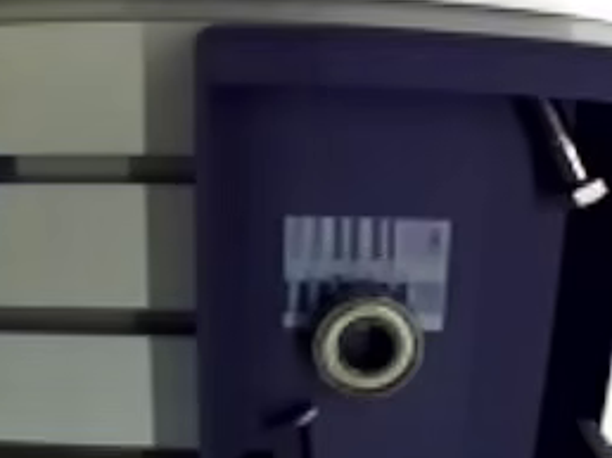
the bearing how wide
Use a full sentence.
The span of the bearing from edge to edge is 3.4 centimetres.
How far is the tray from where the picture was taken? Use a full sentence.
By my estimate, the tray is 26.5 centimetres from the camera.
I want to know how far the tray located at (463,169) is from the screw located at (572,155). Use a full sentence.
The real-world distance between the tray and the screw is approximately 3.3 centimetres.
camera to the screw distance pls
Use a full sentence.
The image puts the screw at a depth of 25.1 centimetres.
